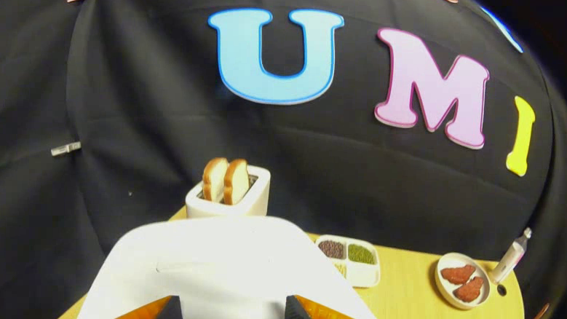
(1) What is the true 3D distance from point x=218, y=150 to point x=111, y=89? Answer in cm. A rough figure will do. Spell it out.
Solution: forty-two centimetres
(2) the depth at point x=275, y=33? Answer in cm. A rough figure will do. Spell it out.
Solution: fifty centimetres
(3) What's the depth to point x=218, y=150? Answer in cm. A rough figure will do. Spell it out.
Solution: sixty centimetres
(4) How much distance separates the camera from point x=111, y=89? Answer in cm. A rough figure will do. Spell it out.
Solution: fifty-five centimetres
